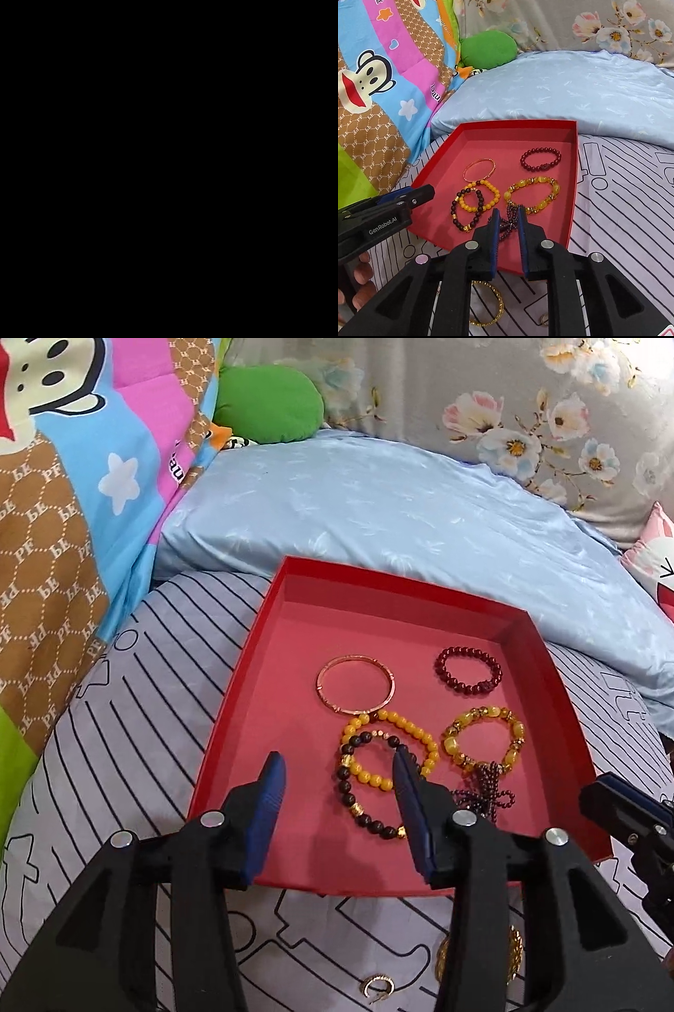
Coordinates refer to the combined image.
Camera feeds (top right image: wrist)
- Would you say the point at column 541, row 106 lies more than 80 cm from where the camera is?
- no
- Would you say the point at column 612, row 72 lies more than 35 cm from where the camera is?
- yes
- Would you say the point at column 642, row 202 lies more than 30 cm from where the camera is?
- no
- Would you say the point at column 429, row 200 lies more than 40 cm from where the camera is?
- no
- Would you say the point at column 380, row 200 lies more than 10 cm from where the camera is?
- yes
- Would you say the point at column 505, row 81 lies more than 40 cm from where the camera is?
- yes
